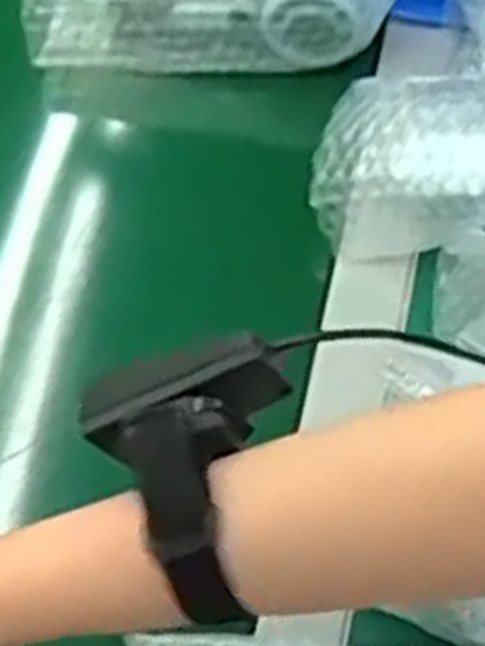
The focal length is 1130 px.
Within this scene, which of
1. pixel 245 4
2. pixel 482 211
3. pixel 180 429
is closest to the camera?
pixel 180 429

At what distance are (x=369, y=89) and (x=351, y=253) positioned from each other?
87 mm

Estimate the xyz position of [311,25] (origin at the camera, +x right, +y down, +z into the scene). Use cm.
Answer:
(3.9, -16.5, 64.7)

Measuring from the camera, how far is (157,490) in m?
0.35

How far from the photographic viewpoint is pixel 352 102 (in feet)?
2.01

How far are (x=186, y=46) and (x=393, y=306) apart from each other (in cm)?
19.7

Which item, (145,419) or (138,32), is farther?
(138,32)

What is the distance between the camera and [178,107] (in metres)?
0.70

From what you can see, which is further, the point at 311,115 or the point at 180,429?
the point at 311,115

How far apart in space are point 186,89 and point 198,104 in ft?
0.04

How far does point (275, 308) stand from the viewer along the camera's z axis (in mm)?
1238

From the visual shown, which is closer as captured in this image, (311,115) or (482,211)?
(482,211)

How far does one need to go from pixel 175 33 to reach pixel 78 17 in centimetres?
5.6

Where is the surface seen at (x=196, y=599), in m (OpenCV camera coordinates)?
(-0.015, 0.090, 0.364)

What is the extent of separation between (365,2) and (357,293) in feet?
0.52

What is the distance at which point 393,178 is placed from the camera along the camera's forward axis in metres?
0.57

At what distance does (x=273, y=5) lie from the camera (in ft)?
2.11

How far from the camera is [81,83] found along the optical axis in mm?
691

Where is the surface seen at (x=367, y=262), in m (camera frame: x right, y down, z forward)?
(0.067, -0.032, 0.609)

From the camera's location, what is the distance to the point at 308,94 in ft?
2.27

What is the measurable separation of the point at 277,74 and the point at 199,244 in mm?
533

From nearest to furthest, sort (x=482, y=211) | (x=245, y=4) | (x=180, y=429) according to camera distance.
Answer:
(x=180, y=429) < (x=482, y=211) < (x=245, y=4)

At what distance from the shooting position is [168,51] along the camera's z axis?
0.67 metres
